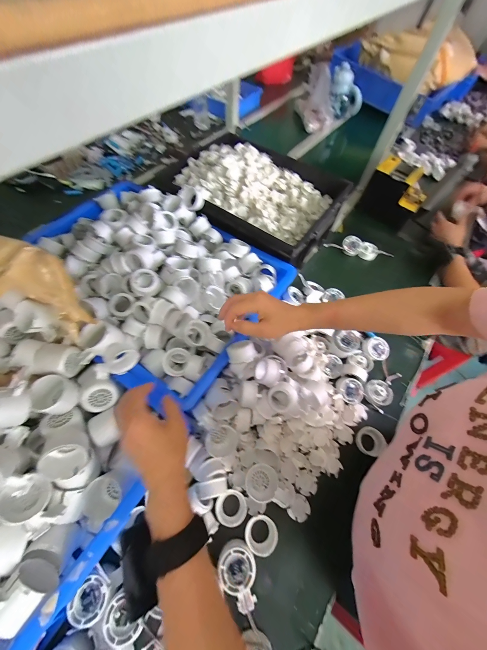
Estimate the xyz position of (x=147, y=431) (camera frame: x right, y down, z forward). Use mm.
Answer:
(-111, 124, 283)

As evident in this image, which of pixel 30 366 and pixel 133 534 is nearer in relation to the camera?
pixel 133 534

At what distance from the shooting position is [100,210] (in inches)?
26.52

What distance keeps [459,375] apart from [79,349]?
1.429 meters

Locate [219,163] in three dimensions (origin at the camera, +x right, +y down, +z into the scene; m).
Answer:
(-0.065, -0.436, 0.660)

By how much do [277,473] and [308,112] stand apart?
148.7 cm

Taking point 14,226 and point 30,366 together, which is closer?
point 30,366

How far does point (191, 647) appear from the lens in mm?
187

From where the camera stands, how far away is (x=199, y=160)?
0.715 metres

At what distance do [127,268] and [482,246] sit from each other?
1.586 meters

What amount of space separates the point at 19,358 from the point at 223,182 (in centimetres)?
60.5

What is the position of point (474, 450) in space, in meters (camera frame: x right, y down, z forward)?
(0.186, 0.101, 0.197)

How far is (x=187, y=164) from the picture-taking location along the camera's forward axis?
72.7 cm

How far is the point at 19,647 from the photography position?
320 millimetres

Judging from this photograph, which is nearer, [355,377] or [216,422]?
[216,422]

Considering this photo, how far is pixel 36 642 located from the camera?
1.087 ft

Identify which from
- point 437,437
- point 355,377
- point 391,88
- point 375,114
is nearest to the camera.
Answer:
point 437,437

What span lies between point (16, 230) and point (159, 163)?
0.545 m

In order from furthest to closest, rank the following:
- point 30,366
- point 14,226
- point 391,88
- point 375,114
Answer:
1. point 375,114
2. point 391,88
3. point 14,226
4. point 30,366

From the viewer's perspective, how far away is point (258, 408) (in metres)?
0.458

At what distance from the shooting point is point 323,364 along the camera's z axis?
0.554 meters

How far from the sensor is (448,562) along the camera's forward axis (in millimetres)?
161

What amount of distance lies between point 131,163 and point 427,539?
1.231 meters
